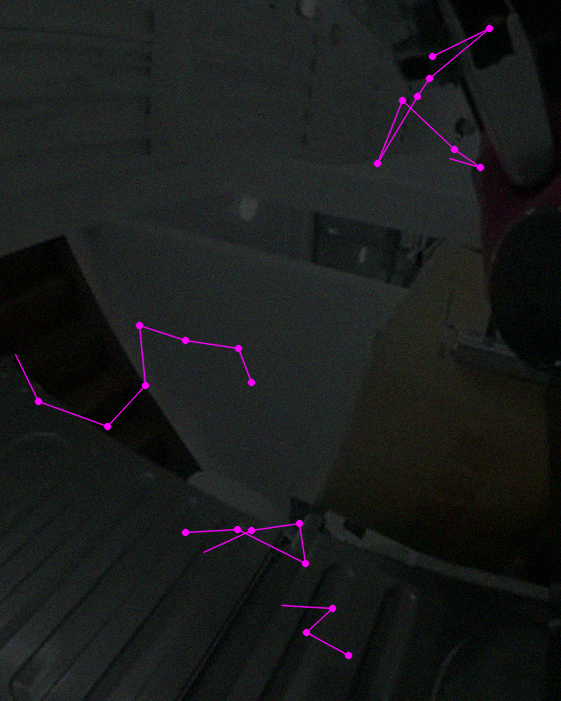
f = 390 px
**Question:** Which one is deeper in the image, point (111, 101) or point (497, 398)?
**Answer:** point (111, 101)

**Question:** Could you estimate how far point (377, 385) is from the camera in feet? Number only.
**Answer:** 2.1

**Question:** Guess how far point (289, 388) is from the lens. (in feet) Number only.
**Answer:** 5.3

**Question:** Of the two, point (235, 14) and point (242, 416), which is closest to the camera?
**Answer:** point (242, 416)

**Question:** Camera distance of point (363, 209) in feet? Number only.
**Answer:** 6.4

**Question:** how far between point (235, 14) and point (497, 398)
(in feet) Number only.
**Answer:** 9.8

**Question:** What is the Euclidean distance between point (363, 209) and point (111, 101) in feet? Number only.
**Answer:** 4.9

